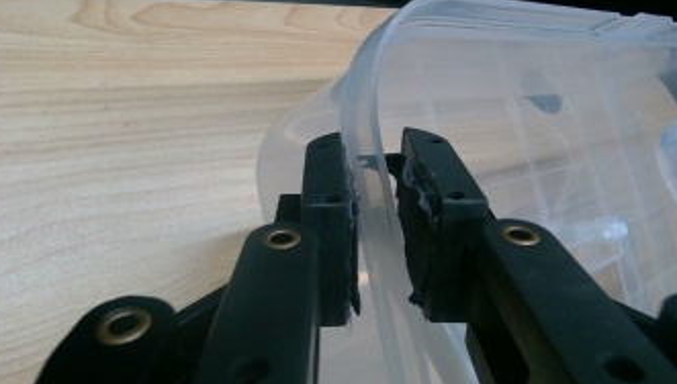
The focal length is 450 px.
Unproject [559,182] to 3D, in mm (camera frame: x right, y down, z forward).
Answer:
(120, -5, 240)

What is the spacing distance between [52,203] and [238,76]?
116 mm

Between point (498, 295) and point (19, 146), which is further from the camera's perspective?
point (19, 146)

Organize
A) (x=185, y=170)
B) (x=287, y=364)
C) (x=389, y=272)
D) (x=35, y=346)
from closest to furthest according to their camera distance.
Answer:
(x=287, y=364)
(x=389, y=272)
(x=35, y=346)
(x=185, y=170)

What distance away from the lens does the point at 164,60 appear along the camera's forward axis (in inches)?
9.29

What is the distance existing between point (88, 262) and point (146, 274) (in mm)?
23

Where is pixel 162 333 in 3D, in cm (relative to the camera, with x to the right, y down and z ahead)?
(-2.3, 1.9, 5.9)

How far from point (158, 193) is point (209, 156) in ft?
0.10

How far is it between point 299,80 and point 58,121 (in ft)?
0.43

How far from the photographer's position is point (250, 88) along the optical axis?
0.25m

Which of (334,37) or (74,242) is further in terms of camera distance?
(334,37)

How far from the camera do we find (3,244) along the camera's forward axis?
0.17 m

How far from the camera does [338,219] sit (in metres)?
0.08

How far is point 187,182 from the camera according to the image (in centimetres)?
21.5

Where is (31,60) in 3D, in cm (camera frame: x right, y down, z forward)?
(-14.4, -6.2, 20.6)

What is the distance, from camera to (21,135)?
192 millimetres

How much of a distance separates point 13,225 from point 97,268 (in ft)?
0.12

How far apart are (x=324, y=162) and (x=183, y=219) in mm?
132

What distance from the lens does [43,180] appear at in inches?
7.43

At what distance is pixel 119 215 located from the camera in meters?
0.20

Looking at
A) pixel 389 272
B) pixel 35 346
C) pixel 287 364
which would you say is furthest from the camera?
pixel 35 346

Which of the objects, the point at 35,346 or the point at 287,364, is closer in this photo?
the point at 287,364

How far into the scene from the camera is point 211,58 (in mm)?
250
